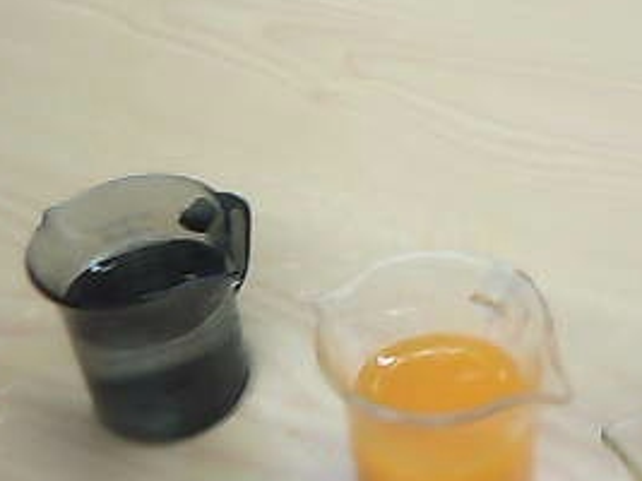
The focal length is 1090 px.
The physical width of the coconut rum at (157,347) comes out to 5 cm.
The coconut rum at (157,347) appears at a camera distance of 31 cm.
